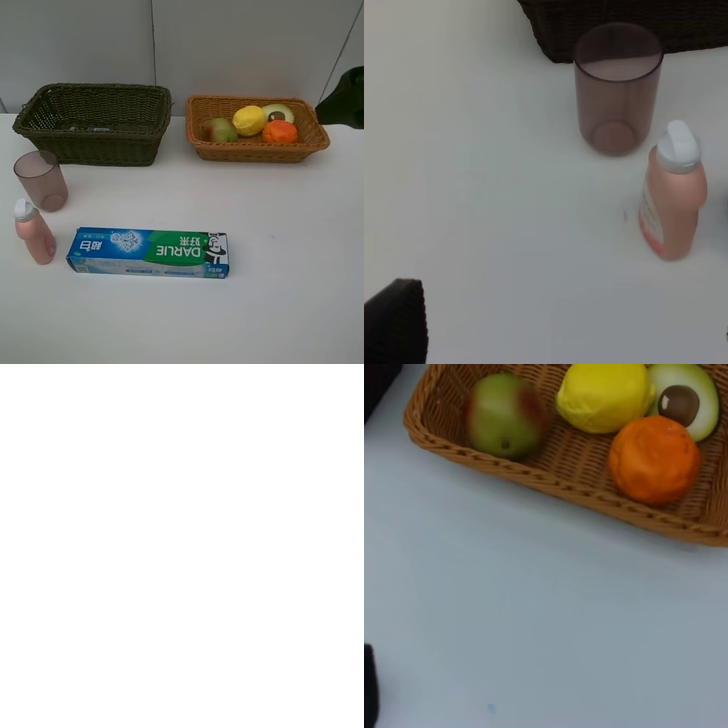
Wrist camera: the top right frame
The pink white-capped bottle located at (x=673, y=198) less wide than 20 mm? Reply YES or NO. NO
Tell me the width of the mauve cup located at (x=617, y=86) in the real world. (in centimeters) Approximately 7 cm
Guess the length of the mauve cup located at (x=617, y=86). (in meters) Approximately 0.12 m
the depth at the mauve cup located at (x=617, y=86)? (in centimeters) Approximately 36 cm
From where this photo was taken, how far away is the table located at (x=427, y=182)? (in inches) Approximately 17 in
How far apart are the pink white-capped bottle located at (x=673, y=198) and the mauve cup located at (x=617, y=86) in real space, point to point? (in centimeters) Approximately 10 cm
